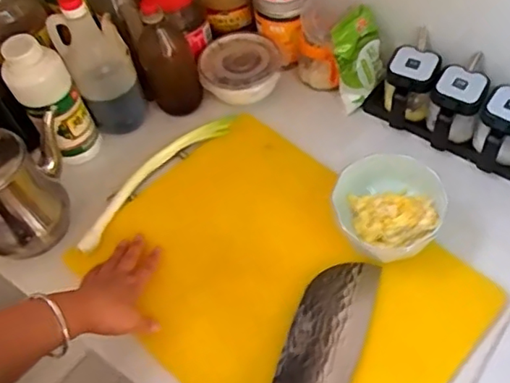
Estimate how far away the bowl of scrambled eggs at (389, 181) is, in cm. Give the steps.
Edges: (332, 205), (447, 205)
Actual size ≈ 14.9 cm
Size in the image = 447 − 332 = 115 px
Focal length ≈ 570 px
Distance = focal length × actual size / size in the image = 570 × 14.9 / 115 = 73.9 cm
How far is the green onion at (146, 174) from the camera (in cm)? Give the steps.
Edges: (77, 249), (230, 115)
Actual size ≈ 28.6 cm
Size in the image = √((230 − 77)² + (249 − 115)²) = 203 px
Distance = focal length × actual size / size in the image = 570 × 28.6 / 203 = 80.3 cm
